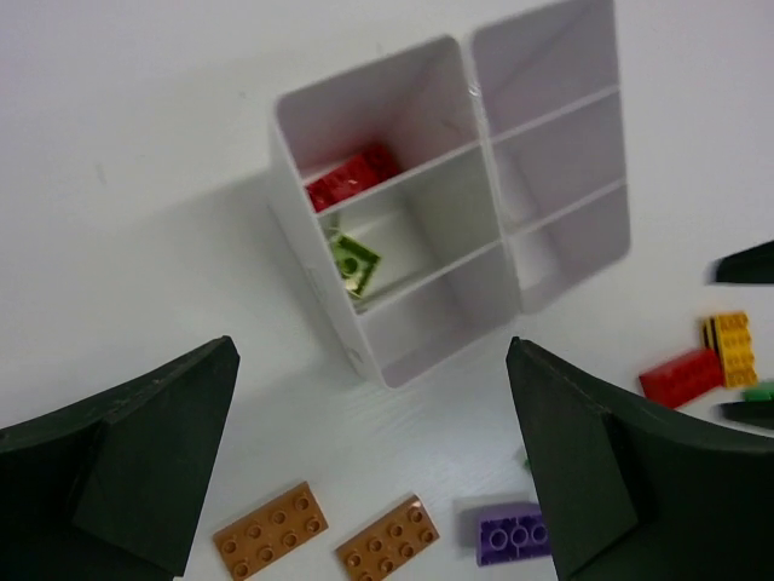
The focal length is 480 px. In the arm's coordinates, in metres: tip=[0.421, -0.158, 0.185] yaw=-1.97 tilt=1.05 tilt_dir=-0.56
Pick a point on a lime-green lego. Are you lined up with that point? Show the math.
Lime-green lego: at (353, 260)
Going straight down, the gripper lands at: (311, 359)
Gap right in the image ~ 0.023 m
Gap up in the image ~ 0.063 m
Image right, in the arm's axes = (cos(yaw), sin(yaw)) = (cos(-1.97), sin(-1.97)) = (-0.389, -0.921)
Image up, in the arm's axes = (-sin(yaw), cos(yaw)) = (0.921, -0.389)
Move = gap right * image right + gap up * image up = 0.023 * (-0.389, -0.921) + 0.063 * (0.921, -0.389) = (0.049, -0.046) m
New position = tip + move = (0.421, -0.158) + (0.049, -0.046) = (0.470, -0.204) m
Length of the move = sqrt(0.049**2 + (-0.046)**2) = 0.067 m
Lined up (within 0.02 m)? 0.067 >= 0.02, so no
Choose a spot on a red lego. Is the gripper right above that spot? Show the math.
Red lego: at (351, 178)
Going straight down, the gripper lands at: (311, 359)
Gap right in the image ~ 0.021 m
Gap up in the image ~ 0.116 m
Image right, in the arm's axes = (cos(yaw), sin(yaw)) = (cos(-1.97), sin(-1.97)) = (-0.389, -0.921)
Image up, in the arm's axes = (-sin(yaw), cos(yaw)) = (0.921, -0.389)
Move = gap right * image right + gap up * image up = 0.021 * (-0.389, -0.921) + 0.116 * (0.921, -0.389) = (0.099, -0.064) m
New position = tip + move = (0.421, -0.158) + (0.099, -0.064) = (0.520, -0.222) m
Length of the move = sqrt(0.099**2 + (-0.064)**2) = 0.118 m
Lined up (within 0.02 m)? 0.118 >= 0.02, so no
